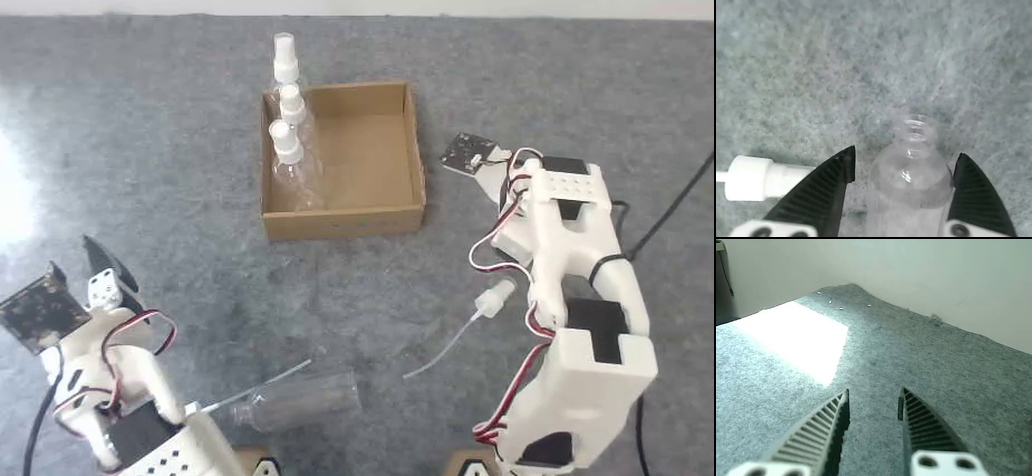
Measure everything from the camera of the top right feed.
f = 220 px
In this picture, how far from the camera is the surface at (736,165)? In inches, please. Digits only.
4.8
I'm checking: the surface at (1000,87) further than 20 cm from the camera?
No.
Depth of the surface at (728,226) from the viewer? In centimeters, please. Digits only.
14.8
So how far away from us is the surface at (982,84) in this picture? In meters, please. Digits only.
0.127
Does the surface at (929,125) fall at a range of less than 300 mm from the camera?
Yes.
